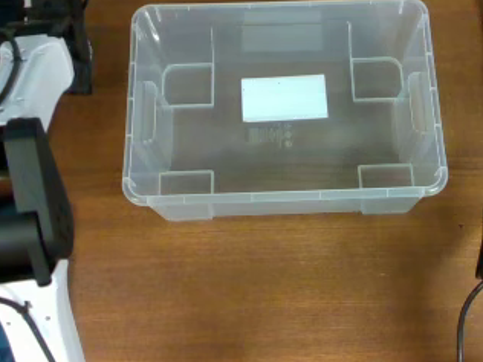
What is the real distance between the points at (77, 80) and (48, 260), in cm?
40.2
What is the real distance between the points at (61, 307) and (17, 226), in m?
0.103
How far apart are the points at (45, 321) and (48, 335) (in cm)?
1.5
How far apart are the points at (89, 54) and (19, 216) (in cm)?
27.8
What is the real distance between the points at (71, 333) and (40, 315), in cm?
5.6
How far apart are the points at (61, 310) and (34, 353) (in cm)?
4.3
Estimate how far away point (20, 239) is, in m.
0.572
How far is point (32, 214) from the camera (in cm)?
57.4
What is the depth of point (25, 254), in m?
0.578
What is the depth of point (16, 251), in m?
0.575
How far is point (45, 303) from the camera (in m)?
0.602
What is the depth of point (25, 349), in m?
0.619
